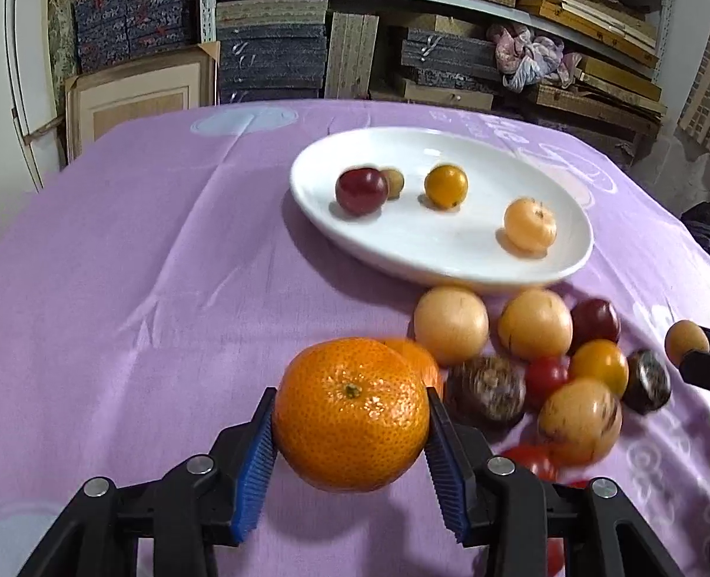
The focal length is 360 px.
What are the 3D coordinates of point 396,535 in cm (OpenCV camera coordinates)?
(1.8, 10.3, 12.6)

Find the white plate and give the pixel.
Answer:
[444,256]

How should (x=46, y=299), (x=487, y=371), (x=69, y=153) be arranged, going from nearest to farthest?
(x=487, y=371) → (x=46, y=299) → (x=69, y=153)

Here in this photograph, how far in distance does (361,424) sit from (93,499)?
70 millimetres

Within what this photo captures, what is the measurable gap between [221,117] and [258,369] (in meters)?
0.48

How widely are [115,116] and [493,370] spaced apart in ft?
4.72

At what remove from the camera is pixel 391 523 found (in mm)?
130

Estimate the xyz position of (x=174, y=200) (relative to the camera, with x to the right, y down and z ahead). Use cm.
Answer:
(-17.1, -8.5, 30.8)

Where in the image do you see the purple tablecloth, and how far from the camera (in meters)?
(126,280), 0.226 meters

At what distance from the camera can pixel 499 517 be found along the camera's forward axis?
2.36 inches

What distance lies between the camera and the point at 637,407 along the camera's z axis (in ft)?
0.54

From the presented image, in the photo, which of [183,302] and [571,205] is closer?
[183,302]

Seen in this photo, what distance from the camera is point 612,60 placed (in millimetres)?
1040

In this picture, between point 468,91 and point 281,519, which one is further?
point 468,91

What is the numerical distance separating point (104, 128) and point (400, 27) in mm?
1161

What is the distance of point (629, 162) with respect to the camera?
1.26 meters

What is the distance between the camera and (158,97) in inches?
39.94

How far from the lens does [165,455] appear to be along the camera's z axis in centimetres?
14.2

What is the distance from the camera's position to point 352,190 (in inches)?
10.16
